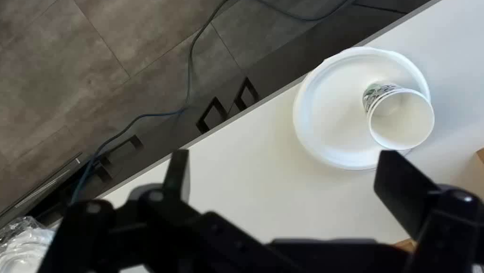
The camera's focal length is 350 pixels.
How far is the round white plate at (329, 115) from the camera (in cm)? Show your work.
Physical size ~ 22.2 cm
Edge pixels: (313, 155), (396, 52)
Size in the image = sqrt((396 - 313)**2 + (155 - 52)**2) = 132 px
Depth = focal length * physical size / size in the image = 350 * 22.2 / 132 = 58.9 cm
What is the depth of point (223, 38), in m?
1.471
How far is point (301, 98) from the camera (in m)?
0.615
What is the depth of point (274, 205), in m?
0.720
